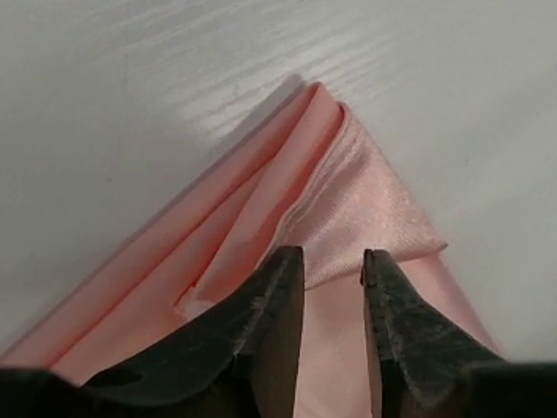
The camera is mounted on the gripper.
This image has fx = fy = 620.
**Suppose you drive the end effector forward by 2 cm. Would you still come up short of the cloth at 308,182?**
Yep.

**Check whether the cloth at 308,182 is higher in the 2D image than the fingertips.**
Yep.

